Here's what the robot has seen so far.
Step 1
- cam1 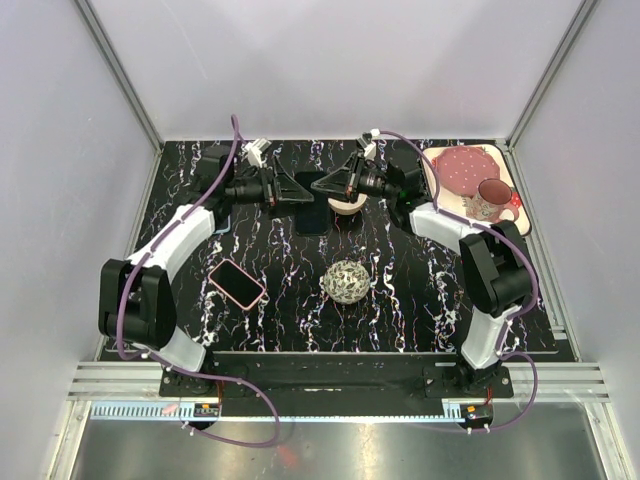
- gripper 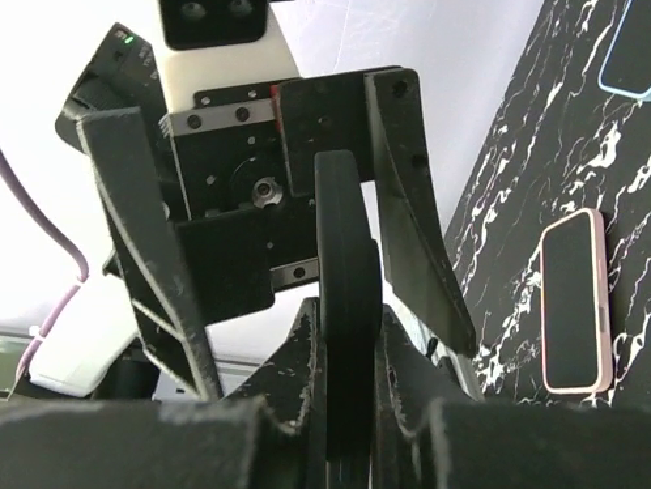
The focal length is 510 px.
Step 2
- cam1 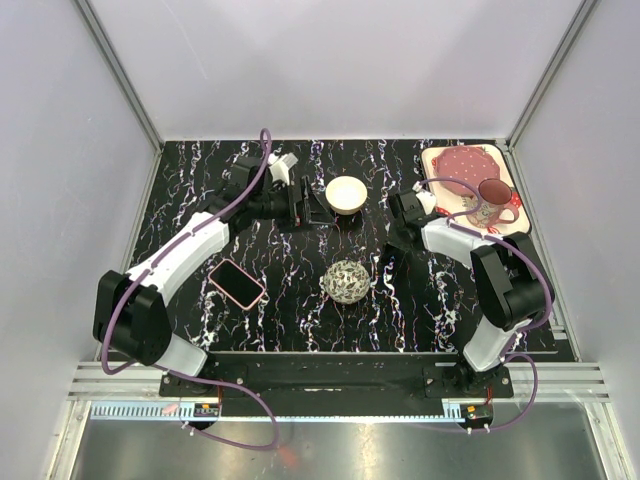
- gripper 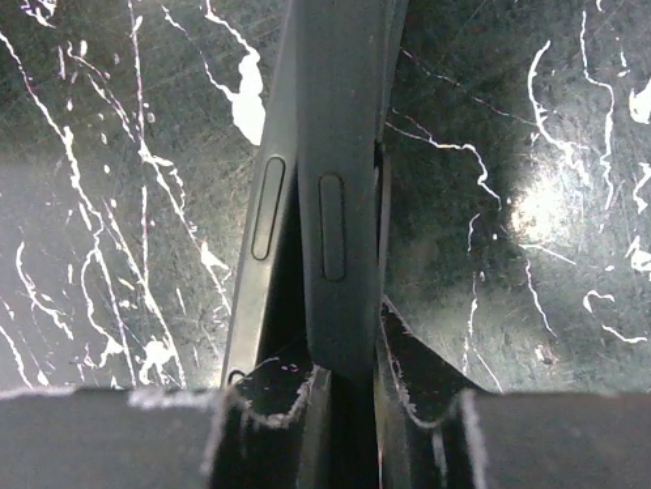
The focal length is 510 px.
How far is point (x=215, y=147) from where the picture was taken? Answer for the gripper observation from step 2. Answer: 16.4 centimetres
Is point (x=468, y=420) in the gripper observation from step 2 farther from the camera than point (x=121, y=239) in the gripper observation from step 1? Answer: No
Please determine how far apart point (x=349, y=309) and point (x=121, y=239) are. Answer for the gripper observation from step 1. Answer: 12.7 centimetres
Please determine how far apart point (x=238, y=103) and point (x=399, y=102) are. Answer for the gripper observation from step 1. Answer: 6.7 centimetres
